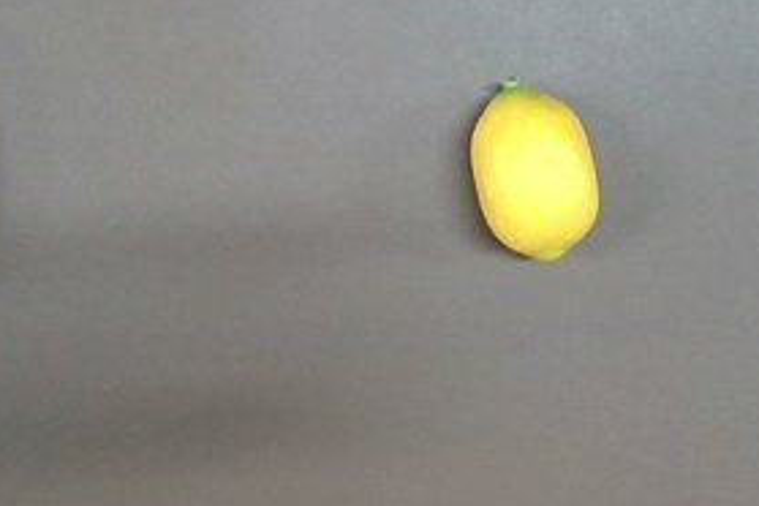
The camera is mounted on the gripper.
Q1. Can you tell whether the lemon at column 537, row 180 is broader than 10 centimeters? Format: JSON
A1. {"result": false}

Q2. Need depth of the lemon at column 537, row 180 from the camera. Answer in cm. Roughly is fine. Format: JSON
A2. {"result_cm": 51}

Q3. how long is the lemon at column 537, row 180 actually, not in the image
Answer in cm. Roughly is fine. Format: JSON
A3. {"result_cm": 9}

